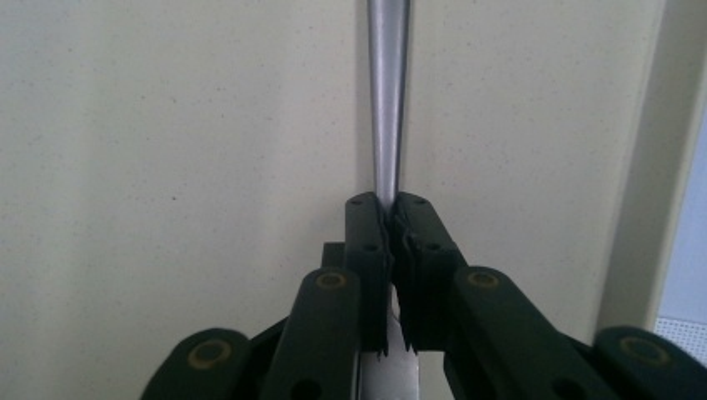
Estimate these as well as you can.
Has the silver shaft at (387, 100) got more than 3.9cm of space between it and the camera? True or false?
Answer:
true
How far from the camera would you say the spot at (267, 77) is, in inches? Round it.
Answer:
4in
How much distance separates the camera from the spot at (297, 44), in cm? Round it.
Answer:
11cm
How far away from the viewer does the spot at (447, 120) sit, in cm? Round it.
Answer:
11cm
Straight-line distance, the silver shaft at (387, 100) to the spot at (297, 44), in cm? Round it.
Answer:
4cm
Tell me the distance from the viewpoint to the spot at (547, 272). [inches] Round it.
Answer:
5in
